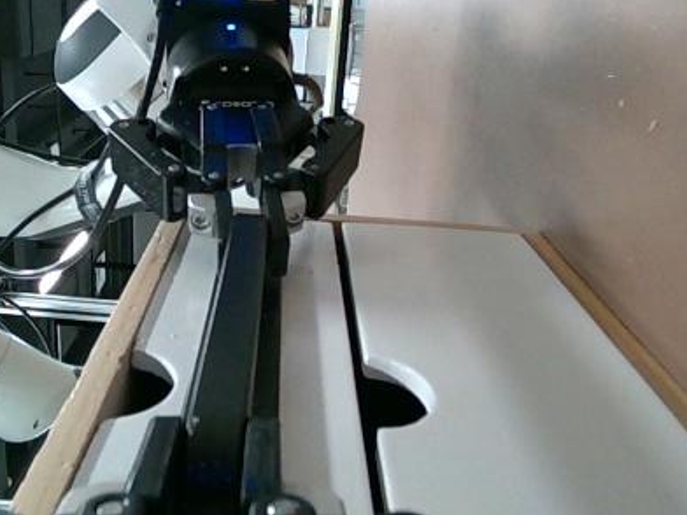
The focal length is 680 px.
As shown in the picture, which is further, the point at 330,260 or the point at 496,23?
the point at 496,23

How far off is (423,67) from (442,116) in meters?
0.117

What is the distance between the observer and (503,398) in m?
0.228

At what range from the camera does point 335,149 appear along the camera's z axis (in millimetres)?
328

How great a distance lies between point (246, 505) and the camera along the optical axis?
0.412 feet

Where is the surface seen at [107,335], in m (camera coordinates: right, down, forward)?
(-0.086, 0.029, 0.241)

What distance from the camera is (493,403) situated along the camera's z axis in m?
0.225

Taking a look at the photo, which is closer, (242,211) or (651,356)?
(651,356)

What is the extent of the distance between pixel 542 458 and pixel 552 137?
22.2 cm

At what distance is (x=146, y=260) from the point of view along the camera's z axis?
304 mm

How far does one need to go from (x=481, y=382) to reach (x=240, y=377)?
93 mm

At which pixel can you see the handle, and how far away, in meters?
(232, 331), 0.194 meters

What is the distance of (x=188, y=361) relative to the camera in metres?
0.238

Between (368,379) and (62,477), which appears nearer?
(62,477)

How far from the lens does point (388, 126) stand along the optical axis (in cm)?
95.2

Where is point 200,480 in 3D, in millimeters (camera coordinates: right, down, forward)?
(-31, 48, 148)

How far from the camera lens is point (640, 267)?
286 mm

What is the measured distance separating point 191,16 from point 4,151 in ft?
0.981
